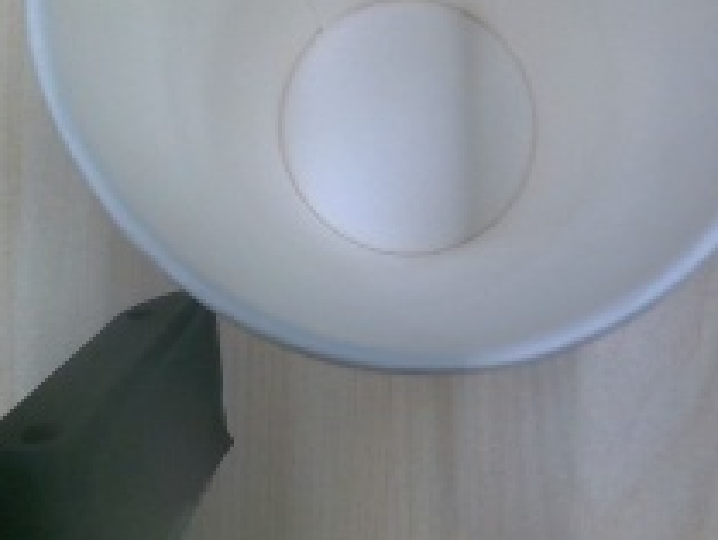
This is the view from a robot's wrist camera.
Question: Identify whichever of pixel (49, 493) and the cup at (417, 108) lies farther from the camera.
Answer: The cup at (417, 108) is further away.

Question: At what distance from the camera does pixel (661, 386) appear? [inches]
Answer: About 6.3in.

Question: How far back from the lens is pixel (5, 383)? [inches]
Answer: 6.5in or so.

